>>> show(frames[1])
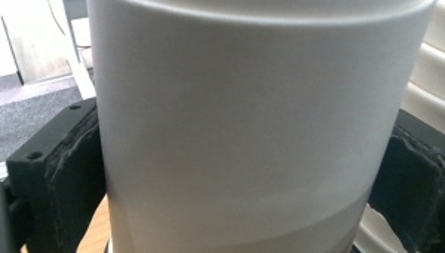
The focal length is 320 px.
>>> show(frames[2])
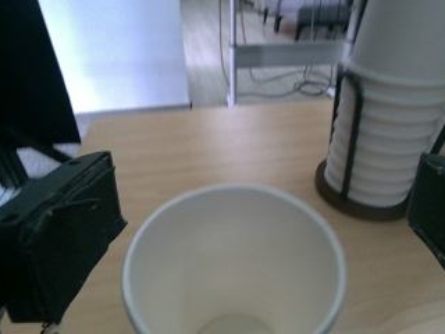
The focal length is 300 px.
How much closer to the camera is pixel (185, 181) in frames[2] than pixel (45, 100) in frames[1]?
1.131 metres.

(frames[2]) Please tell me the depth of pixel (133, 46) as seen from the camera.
1.728 metres.

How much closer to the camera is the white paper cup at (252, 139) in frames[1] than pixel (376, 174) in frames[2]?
0.205 metres.

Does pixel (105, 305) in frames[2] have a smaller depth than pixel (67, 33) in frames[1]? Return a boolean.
True

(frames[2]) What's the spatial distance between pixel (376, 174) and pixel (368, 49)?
0.107 metres.

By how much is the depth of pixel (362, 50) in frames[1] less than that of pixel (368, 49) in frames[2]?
0.174 metres.

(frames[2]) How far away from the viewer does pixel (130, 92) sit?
1.874 metres.

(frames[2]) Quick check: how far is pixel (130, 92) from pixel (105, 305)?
1.803 metres.

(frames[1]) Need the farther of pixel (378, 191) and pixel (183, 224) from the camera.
Pixel (378, 191).

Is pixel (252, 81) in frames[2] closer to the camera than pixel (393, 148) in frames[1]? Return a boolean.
False

